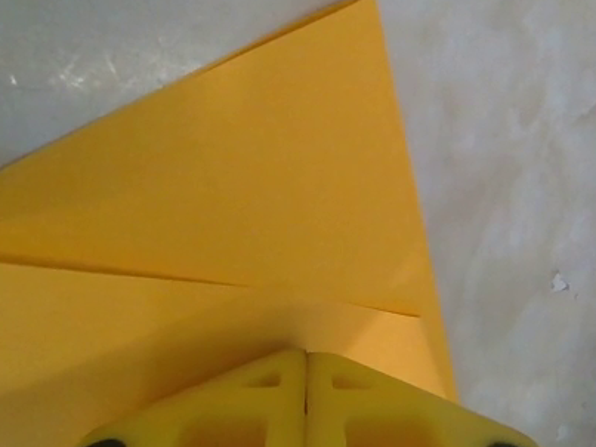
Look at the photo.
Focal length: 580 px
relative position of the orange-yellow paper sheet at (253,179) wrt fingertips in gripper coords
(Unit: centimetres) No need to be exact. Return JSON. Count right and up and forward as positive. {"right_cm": -1, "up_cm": 3, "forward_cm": 0}
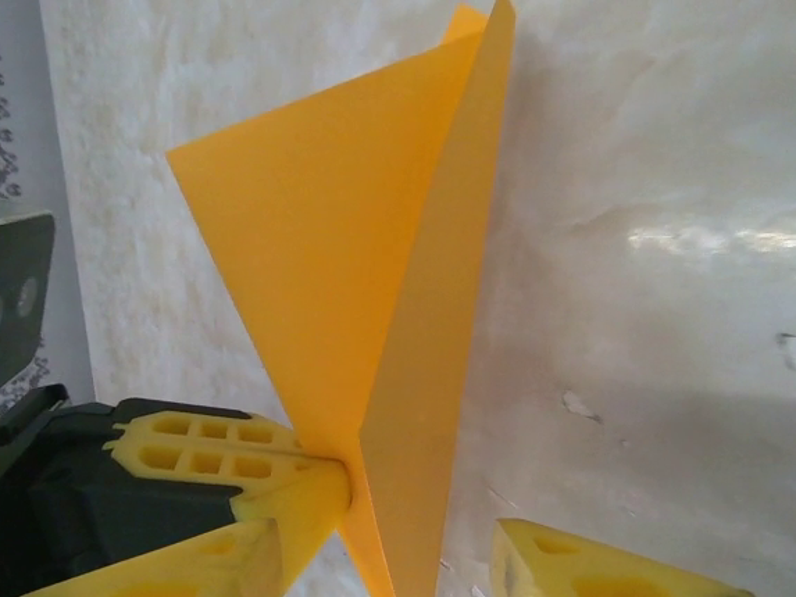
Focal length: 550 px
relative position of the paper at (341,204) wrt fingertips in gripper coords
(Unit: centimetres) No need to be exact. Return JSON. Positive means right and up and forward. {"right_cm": -1, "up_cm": 5, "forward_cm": 5}
